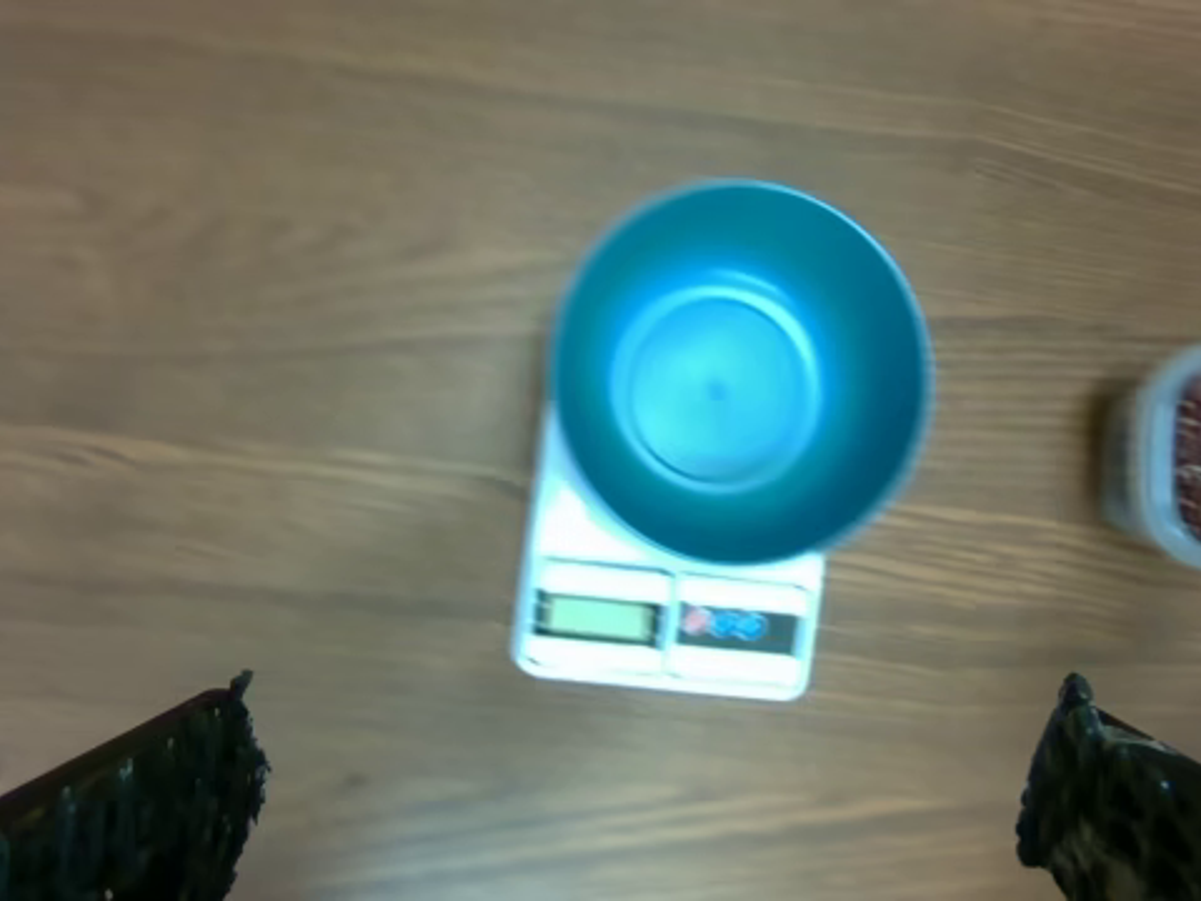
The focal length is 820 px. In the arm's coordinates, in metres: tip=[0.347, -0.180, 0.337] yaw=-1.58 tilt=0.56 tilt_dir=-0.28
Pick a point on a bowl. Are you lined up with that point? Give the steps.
Bowl: pixel (741, 366)
Where the gripper would land: (549, 568)
Error right in the image: about 0.094 m
Error up in the image: about 0.104 m
Image right, in the arm's axes = (cos(yaw), sin(yaw)) = (cos(-1.58), sin(-1.58)) = (-0.009, -1.000)
Image up, in the arm's axes = (-sin(yaw), cos(yaw)) = (1.000, -0.009)
Move = error right * image right + error up * image up = 0.094 * (-0.009, -1.000) + 0.104 * (1.000, -0.009) = (0.103, -0.095) m
New position = tip + move = (0.347, -0.180) + (0.103, -0.095) = (0.450, -0.275) m
Distance to move = sqrt(0.103^2 + (-0.095)^2) = 0.140 m
Lined up (within 0.02 m)? 0.140 >= 0.02, so no
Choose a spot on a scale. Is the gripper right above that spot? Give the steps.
Scale: pixel (641, 616)
Where the gripper would land: (549, 568)
Error right in the image: about 0.047 m
Error up in the image: about -0.025 m
Image right, in the arm's axes = (cos(yaw), sin(yaw)) = (cos(-1.58), sin(-1.58)) = (-0.009, -1.000)
Image up, in the arm's axes = (-sin(yaw), cos(yaw)) = (1.000, -0.009)
Move = error right * image right + error up * image up = 0.047 * (-0.009, -1.000) + (-0.025) * (1.000, -0.009) = (-0.025, -0.047) m
New position = tip + move = (0.347, -0.180) + (-0.025, -0.047) = (0.322, -0.227) m
Distance to move = sqrt((-0.025)^2 + (-0.047)^2) = 0.053 m
Lined up (within 0.02 m)? 0.053 >= 0.02, so no
